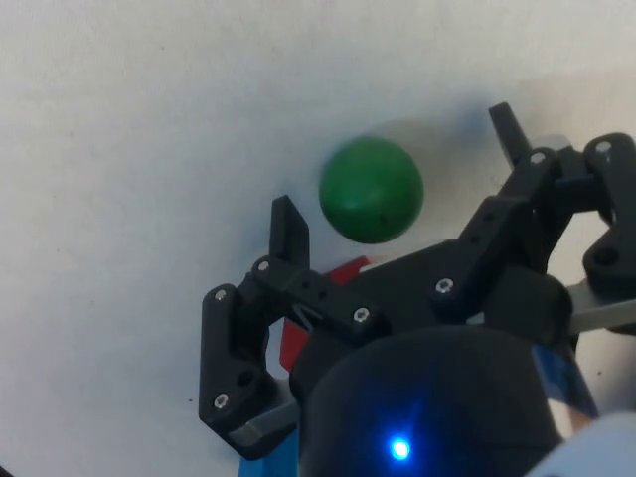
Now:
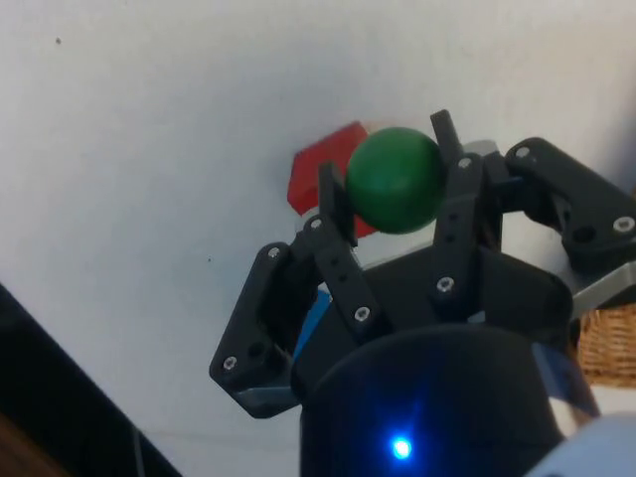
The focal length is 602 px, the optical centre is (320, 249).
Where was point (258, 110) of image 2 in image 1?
[242, 248]
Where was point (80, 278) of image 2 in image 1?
[41, 420]
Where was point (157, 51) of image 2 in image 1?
[114, 188]
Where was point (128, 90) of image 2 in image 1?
[82, 230]
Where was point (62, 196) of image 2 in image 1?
[11, 340]
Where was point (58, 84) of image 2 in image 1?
out of view
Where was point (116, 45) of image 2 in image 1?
[63, 182]
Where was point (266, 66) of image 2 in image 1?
[250, 201]
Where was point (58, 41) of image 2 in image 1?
out of view
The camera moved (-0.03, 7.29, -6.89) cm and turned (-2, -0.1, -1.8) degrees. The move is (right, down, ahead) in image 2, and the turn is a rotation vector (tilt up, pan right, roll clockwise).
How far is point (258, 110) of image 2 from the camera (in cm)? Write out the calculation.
Match in image 1: (242, 248)
Lens distortion: small
Corrected for the turn = (242, 248) rotated by (2, 0.1, 1.8) degrees = (243, 225)
Disparity in y = 225 − 110 = 115 px
Pixels from centre = 225 − 249 = -24 px
Depth = (focal length × move down − pixels from centre × move ahead) / disparity = (602 × 7.29 − (-24) × (-6.89)) / 115 = (4388.58 − 165.36) / 115 = 4223.22 / 115 = 36.7 cm
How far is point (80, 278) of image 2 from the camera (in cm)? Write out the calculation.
Match in image 1: (41, 420)
Lens distortion: small
Corrected for the turn = (41, 420) rotated by (2, 0.1, 1.8) degrees = (40, 389)
Disparity in y = 389 − 278 = 111 px
Pixels from centre = 389 − 249 = 140 px
Depth = (focal length × move down − pixels from centre × move ahead) / disparity = (602 × 7.29 − 140 × (-6.89)) / 111 = (4388.58 − (-964.6)) / 111 = 5353.18 / 111 = 48.2 cm
